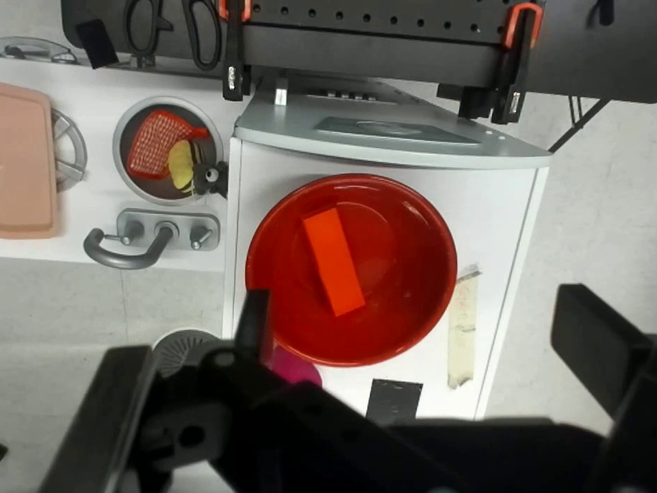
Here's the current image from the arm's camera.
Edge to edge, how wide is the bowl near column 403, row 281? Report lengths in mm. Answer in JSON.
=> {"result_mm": 158}
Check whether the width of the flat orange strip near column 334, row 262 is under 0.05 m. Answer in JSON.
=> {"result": true}
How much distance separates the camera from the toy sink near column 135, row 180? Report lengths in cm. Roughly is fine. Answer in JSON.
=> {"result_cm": 78}
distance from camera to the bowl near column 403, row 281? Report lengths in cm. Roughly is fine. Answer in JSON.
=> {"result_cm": 43}
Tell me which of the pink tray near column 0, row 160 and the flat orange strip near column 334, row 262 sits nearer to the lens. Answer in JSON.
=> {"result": "flat orange strip"}
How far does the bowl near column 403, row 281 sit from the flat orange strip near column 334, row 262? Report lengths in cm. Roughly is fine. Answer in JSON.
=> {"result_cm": 6}
